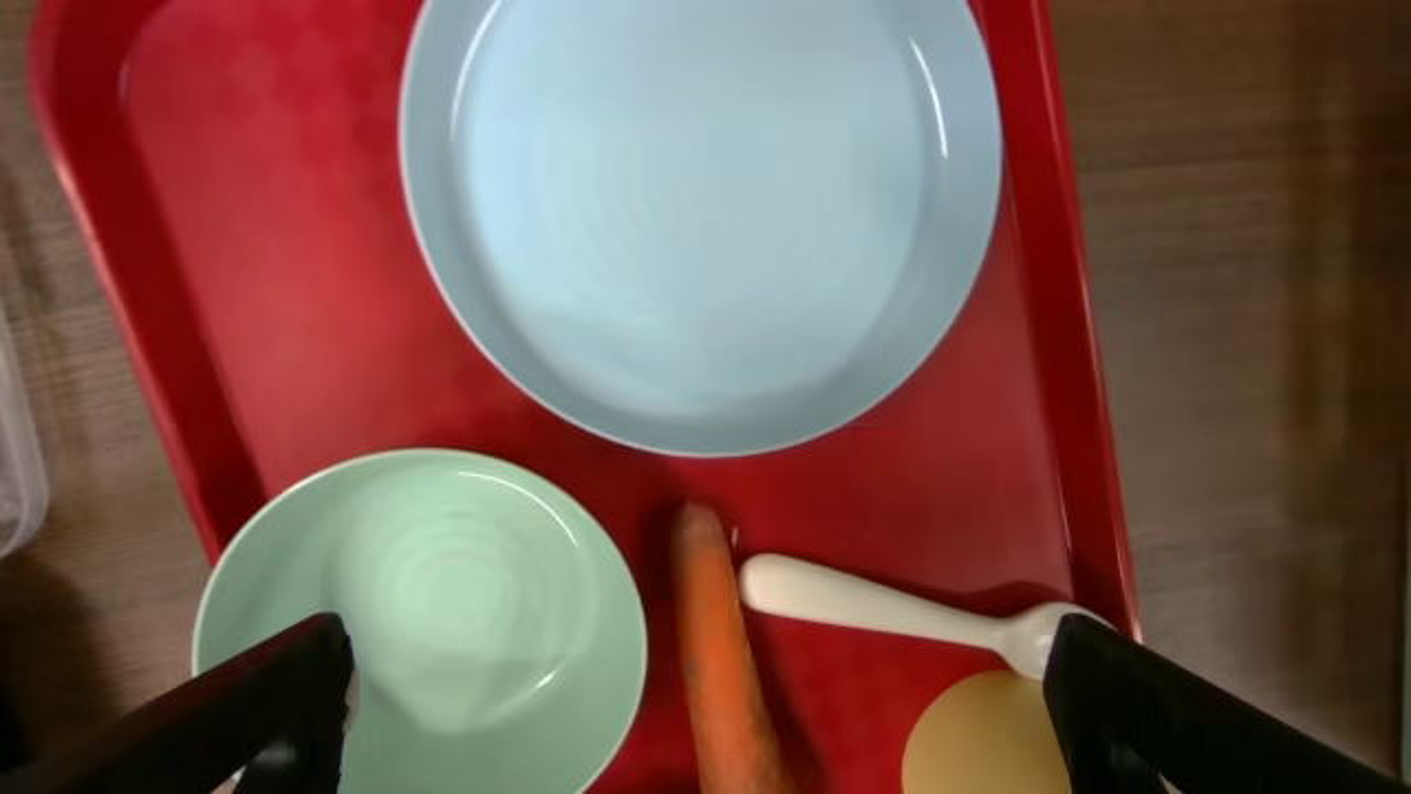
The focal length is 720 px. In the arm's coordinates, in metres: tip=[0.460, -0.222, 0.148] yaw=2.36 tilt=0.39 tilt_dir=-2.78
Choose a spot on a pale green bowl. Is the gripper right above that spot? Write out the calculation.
Pale green bowl: pixel (424, 541)
Going straight down, the gripper lands at: (629, 453)
Offset right in the picture ≈ -0.068 m
Offset up in the picture ≈ -0.028 m
Picture right, in the arm's axes = (cos(yaw), sin(yaw)) = (cos(2.36), sin(2.36)) = (-0.710, 0.704)
Picture up, in the arm's axes = (-sin(yaw), cos(yaw)) = (-0.704, -0.710)
Move = offset right · picture right + offset up · picture up = -0.068 · (-0.710, 0.704) + (-0.028) · (-0.704, -0.710) = (0.068, -0.028) m
Target = tip + move = (0.460, -0.222) + (0.068, -0.028) = (0.528, -0.250) m
Distance to move = √(0.068² + (-0.028)²) = 0.074 m
Lined up (within 0.02 m)? 0.074 ≥ 0.02, so no
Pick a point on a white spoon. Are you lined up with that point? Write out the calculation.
White spoon: pixel (790, 587)
Going straight down, the gripper lands at: (629, 453)
Offset right in the picture ≈ 0.054 m
Offset up in the picture ≈ -0.048 m
Picture right, in the arm's axes = (cos(yaw), sin(yaw)) = (cos(2.36), sin(2.36)) = (-0.710, 0.704)
Picture up, in the arm's axes = (-sin(yaw), cos(yaw)) = (-0.704, -0.710)
Move = offset right · picture right + offset up · picture up = 0.054 · (-0.710, 0.704) + (-0.048) · (-0.704, -0.710) = (-0.005, 0.072) m
Target = tip + move = (0.460, -0.222) + (-0.005, 0.072) = (0.455, -0.150) m
Distance to move = √((-0.005)² + 0.072²) = 0.072 m
Lined up (within 0.02 m)? 0.072 ≥ 0.02, so no
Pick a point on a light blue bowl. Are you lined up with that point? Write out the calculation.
Light blue bowl: pixel (702, 166)
Going straight down, the gripper lands at: (629, 453)
Offset right in the picture ≈ 0.023 m
Offset up in the picture ≈ 0.096 m
Picture right, in the arm's axes = (cos(yaw), sin(yaw)) = (cos(2.36), sin(2.36)) = (-0.710, 0.704)
Picture up, in the arm's axes = (-sin(yaw), cos(yaw)) = (-0.704, -0.710)
Move = offset right · picture right + offset up · picture up = 0.023 · (-0.710, 0.704) + 0.096 · (-0.704, -0.710) = (-0.084, -0.052) m
Target = tip + move = (0.460, -0.222) + (-0.084, -0.052) = (0.376, -0.274) m
Distance to move = √((-0.084)² + (-0.052)²) = 0.099 m
Lined up (within 0.02 m)? 0.099 ≥ 0.02, so no
